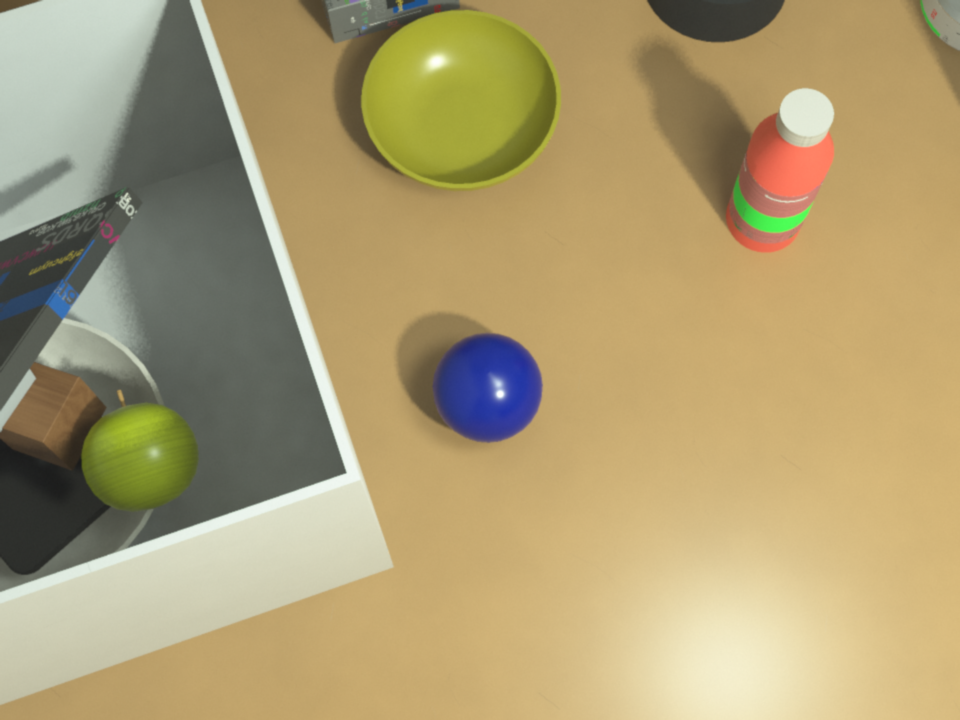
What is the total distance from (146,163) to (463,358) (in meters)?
0.252

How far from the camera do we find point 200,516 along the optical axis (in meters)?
0.902

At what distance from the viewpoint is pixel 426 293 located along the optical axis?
949mm

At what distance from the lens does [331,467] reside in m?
0.910

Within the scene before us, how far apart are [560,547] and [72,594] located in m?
0.313

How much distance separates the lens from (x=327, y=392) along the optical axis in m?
0.698

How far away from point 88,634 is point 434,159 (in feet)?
1.254

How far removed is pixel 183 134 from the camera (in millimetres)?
930

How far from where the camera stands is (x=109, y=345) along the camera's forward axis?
887 millimetres

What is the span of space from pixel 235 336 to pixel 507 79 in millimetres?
251

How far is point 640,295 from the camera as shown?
0.947 meters

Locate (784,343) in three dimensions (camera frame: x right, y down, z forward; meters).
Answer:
(0.193, -0.010, 0.935)

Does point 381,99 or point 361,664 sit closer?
point 361,664

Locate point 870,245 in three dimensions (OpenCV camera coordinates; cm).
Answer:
(25.3, -7.4, 95.5)

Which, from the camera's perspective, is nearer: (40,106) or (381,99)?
(40,106)

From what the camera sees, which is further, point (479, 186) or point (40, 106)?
point (479, 186)

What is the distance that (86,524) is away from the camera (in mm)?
851

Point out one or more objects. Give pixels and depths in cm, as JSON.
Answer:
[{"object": "bottle", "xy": [782, 172], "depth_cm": 85.4}, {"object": "block", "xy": [53, 417], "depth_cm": 81.4}]
